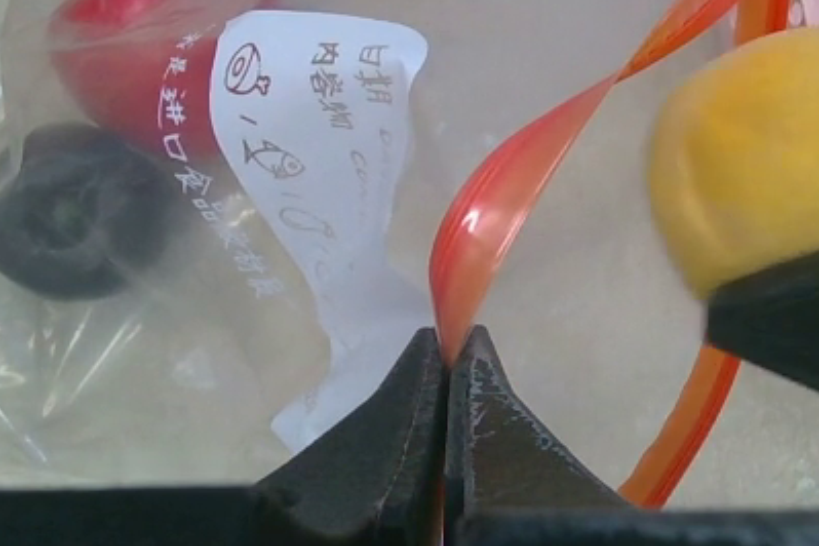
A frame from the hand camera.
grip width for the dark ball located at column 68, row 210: 0.053 m
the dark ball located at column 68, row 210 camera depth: 0.258 m
